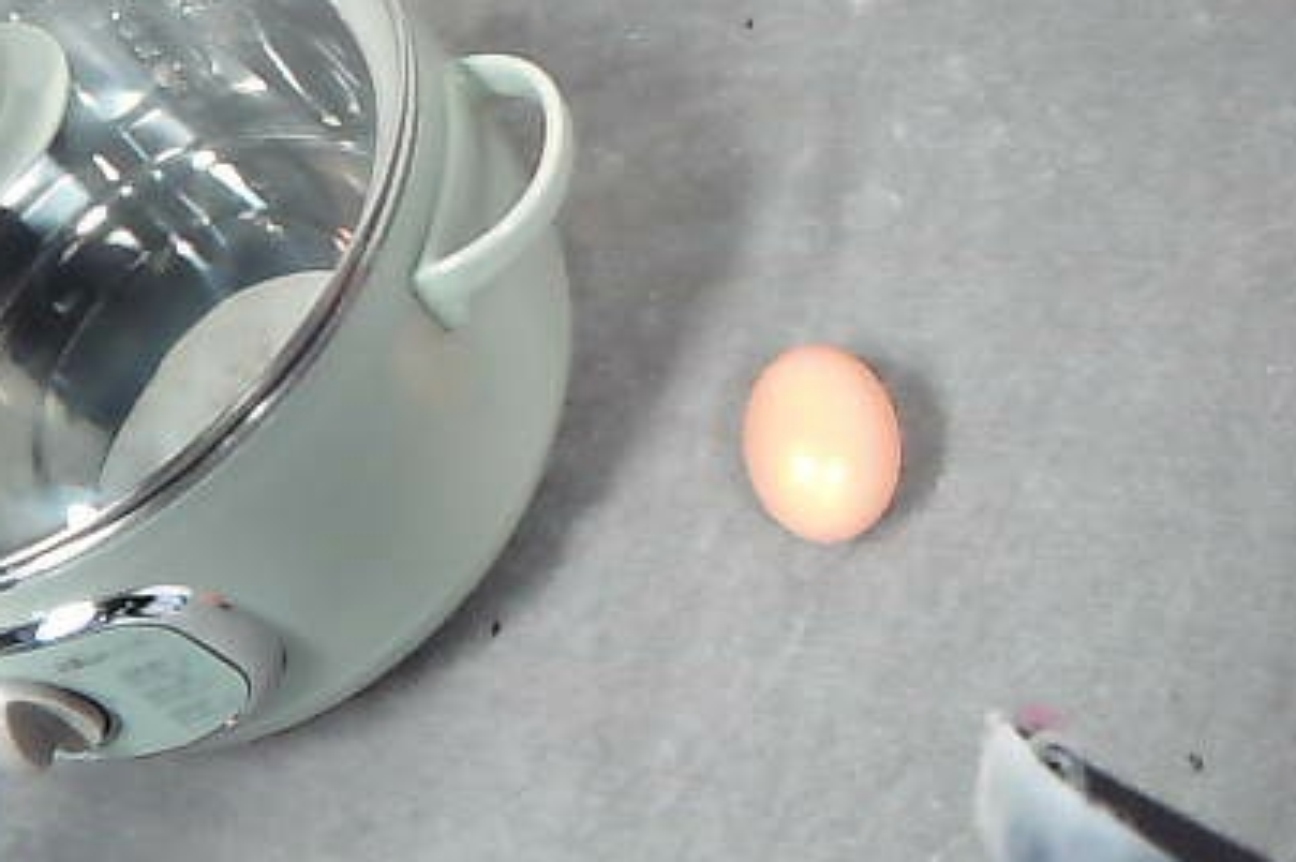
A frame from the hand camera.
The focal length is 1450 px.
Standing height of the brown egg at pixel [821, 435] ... 3.5 centimeters
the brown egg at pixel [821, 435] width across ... 4.2 centimeters
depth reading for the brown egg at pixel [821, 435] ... 39.2 centimeters
